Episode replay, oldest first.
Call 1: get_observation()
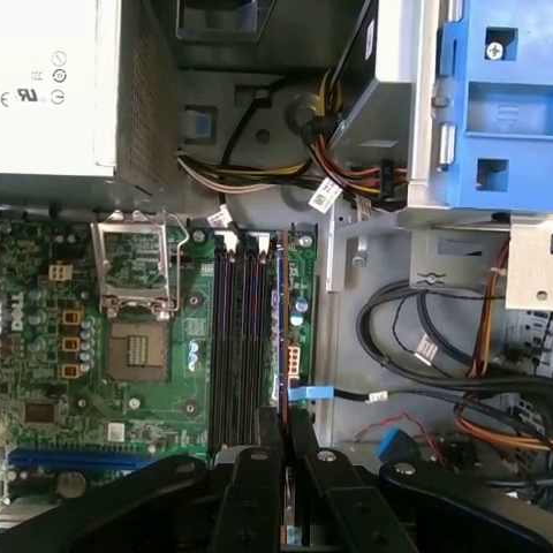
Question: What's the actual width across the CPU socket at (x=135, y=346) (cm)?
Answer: 4.0 cm.

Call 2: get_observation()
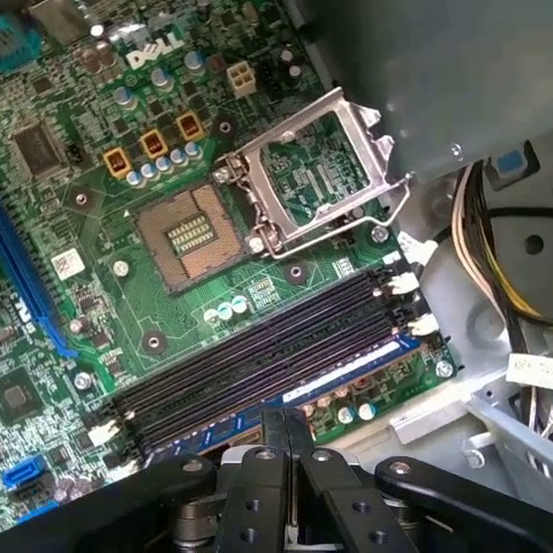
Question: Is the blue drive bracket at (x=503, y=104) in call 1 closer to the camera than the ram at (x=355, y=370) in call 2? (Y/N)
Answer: Y.

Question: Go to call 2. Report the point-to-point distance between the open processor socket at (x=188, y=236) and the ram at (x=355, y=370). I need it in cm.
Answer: 9.6 cm.

